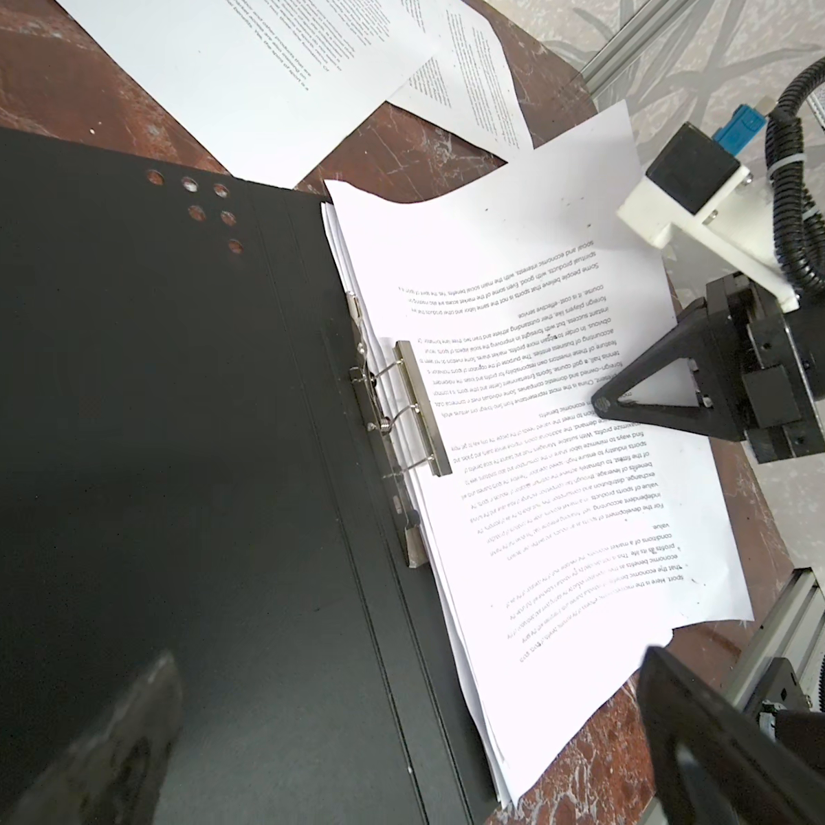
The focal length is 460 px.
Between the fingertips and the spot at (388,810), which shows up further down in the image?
the spot at (388,810)
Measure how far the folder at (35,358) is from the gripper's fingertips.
~15.9 cm
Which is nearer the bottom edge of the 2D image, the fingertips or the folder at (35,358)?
the fingertips
